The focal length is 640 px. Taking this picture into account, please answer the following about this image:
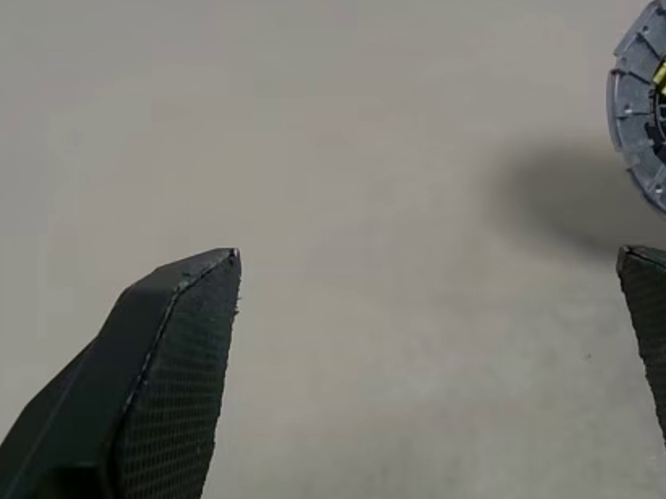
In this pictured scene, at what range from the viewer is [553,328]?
0.774 feet

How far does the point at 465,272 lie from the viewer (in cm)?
25.6

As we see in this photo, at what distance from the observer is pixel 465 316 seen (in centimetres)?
24.2

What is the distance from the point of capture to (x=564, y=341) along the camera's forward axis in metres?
0.23

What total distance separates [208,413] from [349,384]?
0.451ft

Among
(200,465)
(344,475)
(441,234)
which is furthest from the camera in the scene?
(441,234)

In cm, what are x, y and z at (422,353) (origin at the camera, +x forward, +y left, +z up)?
(23.1, -3.2, -3.7)

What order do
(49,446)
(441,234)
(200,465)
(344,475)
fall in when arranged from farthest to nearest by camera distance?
(441,234)
(344,475)
(200,465)
(49,446)

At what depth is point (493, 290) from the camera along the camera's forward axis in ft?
0.82

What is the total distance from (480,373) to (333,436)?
0.06m

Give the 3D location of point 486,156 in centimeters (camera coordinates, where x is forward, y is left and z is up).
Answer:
(30.6, -7.5, 4.5)

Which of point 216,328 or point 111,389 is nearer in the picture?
point 111,389

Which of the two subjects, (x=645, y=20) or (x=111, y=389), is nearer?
(x=111, y=389)

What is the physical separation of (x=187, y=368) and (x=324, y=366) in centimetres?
15.2

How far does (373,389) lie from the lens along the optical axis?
0.723 ft

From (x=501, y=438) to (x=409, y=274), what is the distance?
75 mm

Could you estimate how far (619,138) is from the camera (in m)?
0.22

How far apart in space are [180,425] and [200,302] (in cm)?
1.6

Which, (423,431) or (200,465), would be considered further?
(423,431)

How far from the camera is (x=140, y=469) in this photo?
6.6 cm

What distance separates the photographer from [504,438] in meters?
0.21

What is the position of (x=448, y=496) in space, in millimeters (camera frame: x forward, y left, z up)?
(193, -34, -74)

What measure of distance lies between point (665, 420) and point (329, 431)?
5.23 inches
